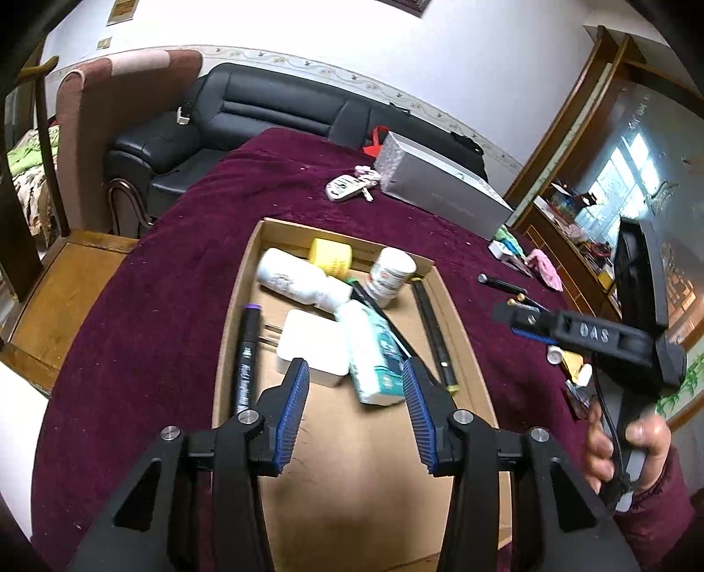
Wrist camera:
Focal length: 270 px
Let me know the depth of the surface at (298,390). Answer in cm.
9.9cm.
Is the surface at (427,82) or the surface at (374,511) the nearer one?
The surface at (374,511).
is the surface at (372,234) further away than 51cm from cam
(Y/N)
N.
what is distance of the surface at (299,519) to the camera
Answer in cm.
12.0cm.
